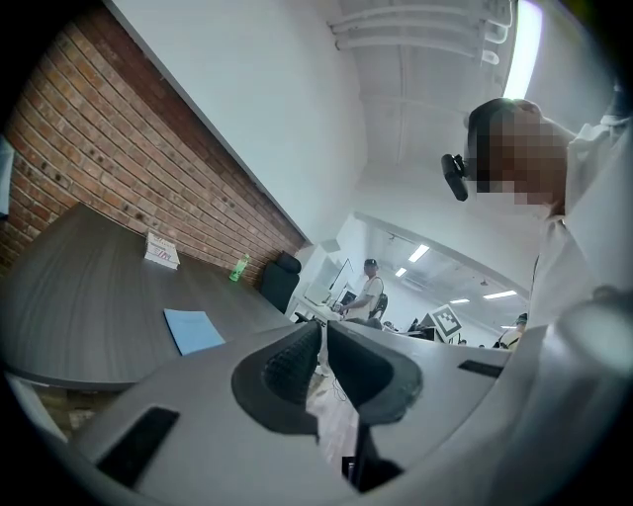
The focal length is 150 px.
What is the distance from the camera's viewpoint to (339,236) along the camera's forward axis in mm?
1874

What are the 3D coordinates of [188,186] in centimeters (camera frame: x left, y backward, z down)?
(72.6, -64.3, -35.3)

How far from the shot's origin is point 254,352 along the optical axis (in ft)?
0.207

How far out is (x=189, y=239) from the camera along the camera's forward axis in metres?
0.764

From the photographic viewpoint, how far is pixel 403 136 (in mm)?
1540

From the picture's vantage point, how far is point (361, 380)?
0.069 metres

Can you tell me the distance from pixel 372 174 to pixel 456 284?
4295mm

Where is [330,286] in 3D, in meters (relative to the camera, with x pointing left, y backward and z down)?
(-0.223, -2.681, 0.673)

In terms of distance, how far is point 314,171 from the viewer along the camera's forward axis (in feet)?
4.180

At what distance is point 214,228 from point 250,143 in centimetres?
59.1

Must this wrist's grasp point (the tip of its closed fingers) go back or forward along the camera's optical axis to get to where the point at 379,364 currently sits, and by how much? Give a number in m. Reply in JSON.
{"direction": "back", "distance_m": 0.050}

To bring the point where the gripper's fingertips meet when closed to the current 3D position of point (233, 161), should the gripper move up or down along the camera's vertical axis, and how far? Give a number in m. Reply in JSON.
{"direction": "up", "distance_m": 0.612}

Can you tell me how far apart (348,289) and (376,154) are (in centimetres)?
381.4

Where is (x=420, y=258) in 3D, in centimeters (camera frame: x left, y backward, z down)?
(-280.5, -365.0, 25.1)

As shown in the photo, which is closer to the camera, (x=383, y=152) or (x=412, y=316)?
(x=383, y=152)

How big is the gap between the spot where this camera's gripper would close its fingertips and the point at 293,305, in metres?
1.850

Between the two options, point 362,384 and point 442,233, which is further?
point 442,233

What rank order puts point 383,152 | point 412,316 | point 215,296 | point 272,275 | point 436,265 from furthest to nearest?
1. point 412,316
2. point 436,265
3. point 383,152
4. point 272,275
5. point 215,296

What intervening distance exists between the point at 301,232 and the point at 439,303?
5.667m

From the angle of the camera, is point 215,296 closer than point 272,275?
Yes

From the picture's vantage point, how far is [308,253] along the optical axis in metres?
1.830

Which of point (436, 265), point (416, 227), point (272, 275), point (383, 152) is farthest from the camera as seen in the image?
point (436, 265)

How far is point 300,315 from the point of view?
1500mm

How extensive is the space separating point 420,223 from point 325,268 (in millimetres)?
1523

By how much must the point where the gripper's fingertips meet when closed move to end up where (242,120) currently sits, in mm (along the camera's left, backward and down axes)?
(412, -489, -745)

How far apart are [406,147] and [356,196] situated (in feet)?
3.309

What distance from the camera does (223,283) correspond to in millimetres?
816
